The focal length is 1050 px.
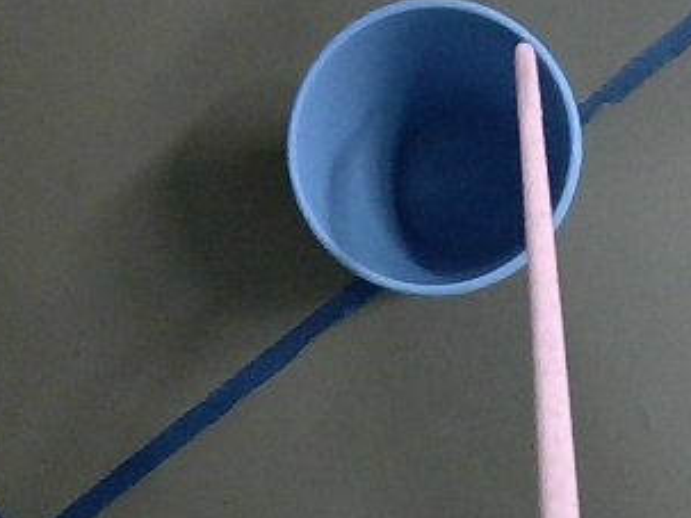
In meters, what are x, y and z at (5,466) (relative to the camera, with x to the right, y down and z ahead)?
(-0.135, 0.083, 0.436)

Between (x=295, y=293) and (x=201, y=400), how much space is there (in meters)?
0.06

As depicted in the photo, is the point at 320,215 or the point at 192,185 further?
the point at 192,185

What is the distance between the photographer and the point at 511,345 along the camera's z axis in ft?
1.30

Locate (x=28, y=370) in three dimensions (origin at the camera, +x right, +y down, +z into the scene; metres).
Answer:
(-0.124, 0.045, 0.435)

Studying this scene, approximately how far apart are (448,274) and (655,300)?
87 mm

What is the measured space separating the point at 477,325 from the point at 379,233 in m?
0.06

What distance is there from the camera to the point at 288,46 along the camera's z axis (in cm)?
41.7

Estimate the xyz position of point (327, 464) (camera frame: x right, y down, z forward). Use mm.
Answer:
(-7, 80, 410)

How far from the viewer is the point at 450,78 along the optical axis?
13.84 inches

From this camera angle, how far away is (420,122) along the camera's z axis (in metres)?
0.39

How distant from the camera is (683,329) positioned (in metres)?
0.38

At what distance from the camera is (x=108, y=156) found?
1.412 feet

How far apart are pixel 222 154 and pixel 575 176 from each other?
173 mm

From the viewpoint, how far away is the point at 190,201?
0.42 metres

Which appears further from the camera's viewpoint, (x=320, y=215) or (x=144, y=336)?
(x=144, y=336)

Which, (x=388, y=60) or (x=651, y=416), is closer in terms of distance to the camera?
(x=388, y=60)

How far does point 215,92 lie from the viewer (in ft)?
1.39

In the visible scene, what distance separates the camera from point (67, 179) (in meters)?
0.43

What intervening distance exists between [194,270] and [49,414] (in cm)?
8.3

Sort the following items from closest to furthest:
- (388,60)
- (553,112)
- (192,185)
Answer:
(553,112) < (388,60) < (192,185)

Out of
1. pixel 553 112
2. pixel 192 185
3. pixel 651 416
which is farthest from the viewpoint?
pixel 192 185

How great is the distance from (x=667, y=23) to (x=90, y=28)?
8.72 inches
